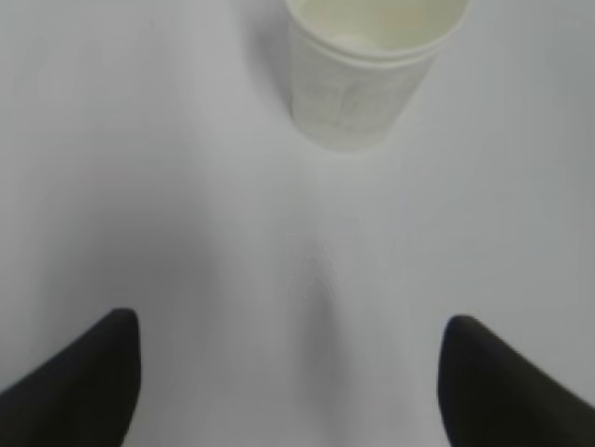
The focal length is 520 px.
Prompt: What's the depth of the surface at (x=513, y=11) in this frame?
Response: 29.7 centimetres

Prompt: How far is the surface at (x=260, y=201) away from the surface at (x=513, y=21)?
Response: 18.0 centimetres

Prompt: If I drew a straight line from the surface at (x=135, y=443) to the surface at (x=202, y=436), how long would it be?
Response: 2.4 centimetres

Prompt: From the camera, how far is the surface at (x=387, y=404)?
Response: 20.9 centimetres

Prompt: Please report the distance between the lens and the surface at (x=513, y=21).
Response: 29.3 centimetres

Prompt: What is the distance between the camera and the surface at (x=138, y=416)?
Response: 20.0 centimetres

